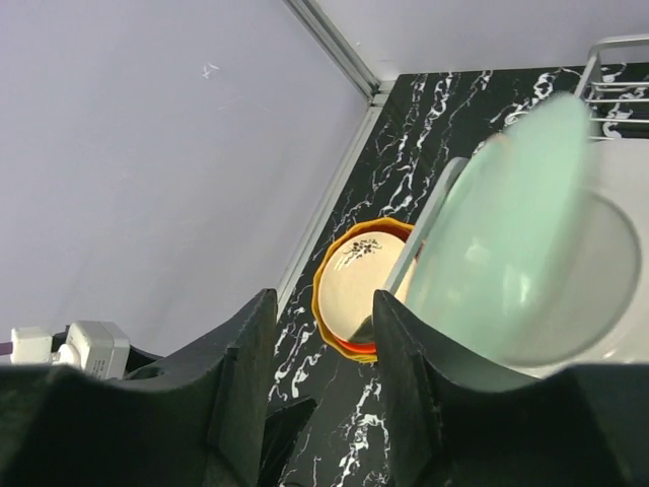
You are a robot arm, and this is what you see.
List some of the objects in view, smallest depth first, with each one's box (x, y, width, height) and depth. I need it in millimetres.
- orange bowl: [311, 217, 102, 145], 526 mm
- white plate: [317, 231, 98, 110], 554 mm

